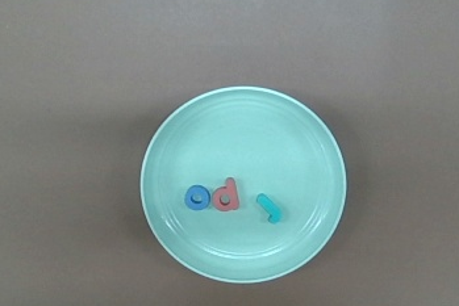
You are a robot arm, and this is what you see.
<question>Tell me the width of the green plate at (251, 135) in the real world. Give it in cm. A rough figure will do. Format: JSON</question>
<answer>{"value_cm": 20}</answer>
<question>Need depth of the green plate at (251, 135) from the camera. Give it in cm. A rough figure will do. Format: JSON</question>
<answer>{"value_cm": 50}</answer>
